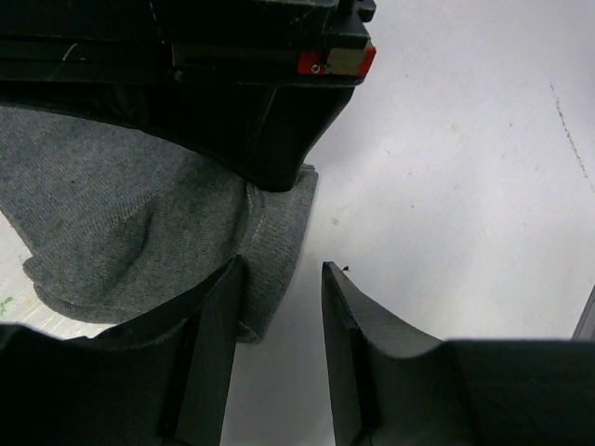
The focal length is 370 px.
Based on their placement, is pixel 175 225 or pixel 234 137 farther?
pixel 175 225

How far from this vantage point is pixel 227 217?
0.166 m

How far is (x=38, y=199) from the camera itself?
151 mm

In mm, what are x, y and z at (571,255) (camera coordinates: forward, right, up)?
(209, 160, -17)

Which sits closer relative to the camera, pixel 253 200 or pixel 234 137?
pixel 234 137

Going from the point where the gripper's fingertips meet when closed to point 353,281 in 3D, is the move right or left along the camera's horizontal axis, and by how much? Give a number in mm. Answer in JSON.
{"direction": "right", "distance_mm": 34}

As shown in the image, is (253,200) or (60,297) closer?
(60,297)

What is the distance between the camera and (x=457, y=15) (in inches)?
9.69

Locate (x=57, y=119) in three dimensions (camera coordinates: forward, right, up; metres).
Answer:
(0.161, -0.107, 0.048)

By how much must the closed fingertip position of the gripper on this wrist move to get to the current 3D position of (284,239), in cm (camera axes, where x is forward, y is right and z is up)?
(1.7, 0.0, 1.1)

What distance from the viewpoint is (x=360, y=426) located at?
6.6 cm

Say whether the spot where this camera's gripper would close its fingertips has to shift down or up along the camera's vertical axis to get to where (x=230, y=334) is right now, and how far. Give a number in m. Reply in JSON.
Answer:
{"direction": "down", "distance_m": 0.018}

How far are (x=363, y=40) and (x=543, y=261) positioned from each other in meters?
0.185

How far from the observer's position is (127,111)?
97mm

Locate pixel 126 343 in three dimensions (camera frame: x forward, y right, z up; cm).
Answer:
(6.2, -2.9, -2.0)

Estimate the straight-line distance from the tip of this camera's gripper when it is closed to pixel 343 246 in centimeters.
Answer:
4.3

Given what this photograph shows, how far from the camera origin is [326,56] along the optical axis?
0.273 ft

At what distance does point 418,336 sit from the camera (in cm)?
7.6

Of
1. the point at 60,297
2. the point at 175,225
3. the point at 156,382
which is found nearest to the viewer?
the point at 156,382

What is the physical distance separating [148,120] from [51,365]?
0.266ft

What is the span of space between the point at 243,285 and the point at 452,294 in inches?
4.26

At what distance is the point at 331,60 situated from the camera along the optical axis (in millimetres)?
84

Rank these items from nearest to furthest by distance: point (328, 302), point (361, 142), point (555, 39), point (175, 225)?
1. point (328, 302)
2. point (175, 225)
3. point (361, 142)
4. point (555, 39)

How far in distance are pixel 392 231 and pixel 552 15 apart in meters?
0.229

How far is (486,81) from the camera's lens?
0.234m

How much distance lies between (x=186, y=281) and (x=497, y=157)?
191mm

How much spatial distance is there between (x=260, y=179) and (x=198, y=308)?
7.2 cm
